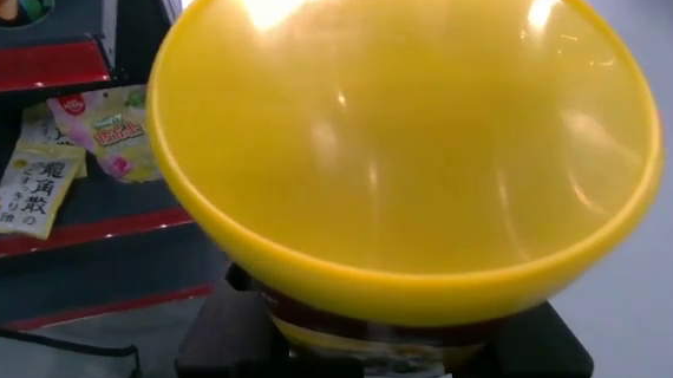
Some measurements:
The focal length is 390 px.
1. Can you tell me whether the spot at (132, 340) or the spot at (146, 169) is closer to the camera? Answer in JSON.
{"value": "spot at (146, 169)"}
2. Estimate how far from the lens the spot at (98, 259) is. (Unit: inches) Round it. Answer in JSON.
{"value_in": 42}
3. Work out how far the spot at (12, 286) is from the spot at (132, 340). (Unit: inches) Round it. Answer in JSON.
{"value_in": 14}
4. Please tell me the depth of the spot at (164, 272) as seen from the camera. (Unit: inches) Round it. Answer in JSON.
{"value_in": 42}
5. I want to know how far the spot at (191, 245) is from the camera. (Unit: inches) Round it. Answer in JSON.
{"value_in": 44}
